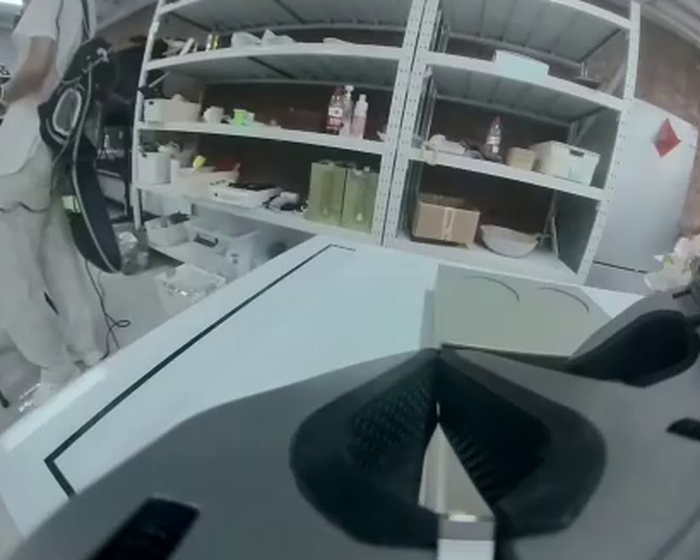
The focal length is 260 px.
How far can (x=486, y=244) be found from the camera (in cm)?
111.6

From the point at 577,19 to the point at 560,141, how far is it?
778mm

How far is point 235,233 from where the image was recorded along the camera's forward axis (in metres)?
1.70

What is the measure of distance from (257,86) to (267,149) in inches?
20.29

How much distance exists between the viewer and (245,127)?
120.8cm

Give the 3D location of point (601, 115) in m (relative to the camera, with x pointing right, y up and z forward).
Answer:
(1.191, 0.776, 0.694)

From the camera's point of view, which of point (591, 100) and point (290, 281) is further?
point (591, 100)

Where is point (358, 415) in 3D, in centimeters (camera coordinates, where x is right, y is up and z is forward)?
(0.1, -4.1, 7.8)

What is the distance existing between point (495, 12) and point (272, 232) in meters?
1.87

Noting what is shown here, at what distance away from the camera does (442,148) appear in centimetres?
95.6

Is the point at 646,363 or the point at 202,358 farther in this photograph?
the point at 202,358

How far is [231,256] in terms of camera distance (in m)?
1.44

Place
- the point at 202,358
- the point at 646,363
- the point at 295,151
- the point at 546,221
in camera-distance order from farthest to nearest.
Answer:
1. the point at 295,151
2. the point at 546,221
3. the point at 202,358
4. the point at 646,363

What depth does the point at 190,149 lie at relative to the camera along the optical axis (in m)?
1.76

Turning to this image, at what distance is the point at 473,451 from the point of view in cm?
8.5

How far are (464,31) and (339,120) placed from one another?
1046mm

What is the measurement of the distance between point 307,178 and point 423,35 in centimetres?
129.9

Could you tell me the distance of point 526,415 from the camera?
2.32 inches

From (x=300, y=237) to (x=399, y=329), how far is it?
1614 mm

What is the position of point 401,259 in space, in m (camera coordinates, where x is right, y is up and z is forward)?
(0.099, 0.039, 0.501)

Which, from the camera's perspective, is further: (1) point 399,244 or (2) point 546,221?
(2) point 546,221

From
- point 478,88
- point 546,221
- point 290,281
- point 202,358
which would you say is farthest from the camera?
point 546,221

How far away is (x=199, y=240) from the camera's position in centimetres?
143.5
